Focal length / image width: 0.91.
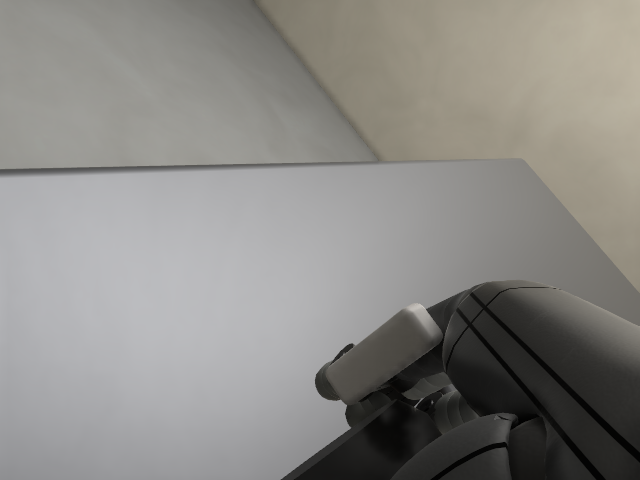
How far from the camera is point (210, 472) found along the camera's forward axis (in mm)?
274

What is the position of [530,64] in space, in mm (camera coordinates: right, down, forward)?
(899, -749, 2510)

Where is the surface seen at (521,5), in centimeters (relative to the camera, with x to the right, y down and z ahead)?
(85.7, -99.8, 250.0)

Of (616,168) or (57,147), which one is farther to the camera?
(616,168)

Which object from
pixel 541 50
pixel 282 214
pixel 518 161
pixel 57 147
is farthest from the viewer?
pixel 541 50

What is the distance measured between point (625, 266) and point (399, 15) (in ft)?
4.97

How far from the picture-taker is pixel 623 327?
8.3 centimetres

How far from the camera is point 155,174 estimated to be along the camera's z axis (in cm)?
38.8

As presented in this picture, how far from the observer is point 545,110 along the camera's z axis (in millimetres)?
2500

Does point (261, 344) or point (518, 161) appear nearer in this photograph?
point (261, 344)

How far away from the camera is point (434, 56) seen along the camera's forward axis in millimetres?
2729

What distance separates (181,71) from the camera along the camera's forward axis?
7.175 feet

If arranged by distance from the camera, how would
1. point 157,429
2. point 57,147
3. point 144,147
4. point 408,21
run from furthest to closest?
point 408,21, point 144,147, point 57,147, point 157,429

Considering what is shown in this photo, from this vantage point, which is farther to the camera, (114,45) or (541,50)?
(541,50)

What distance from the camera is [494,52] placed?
2.58 metres

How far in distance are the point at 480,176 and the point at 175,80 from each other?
1.50 metres

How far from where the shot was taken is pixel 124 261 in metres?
0.32

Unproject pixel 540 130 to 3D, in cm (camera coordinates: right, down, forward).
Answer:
(94.6, -47.0, 252.1)

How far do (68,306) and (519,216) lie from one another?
0.78 metres

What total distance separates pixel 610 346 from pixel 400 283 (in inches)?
17.53

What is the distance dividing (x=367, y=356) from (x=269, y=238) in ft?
1.01

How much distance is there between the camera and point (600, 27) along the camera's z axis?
235.3cm

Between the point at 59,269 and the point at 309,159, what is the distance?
216.9 centimetres
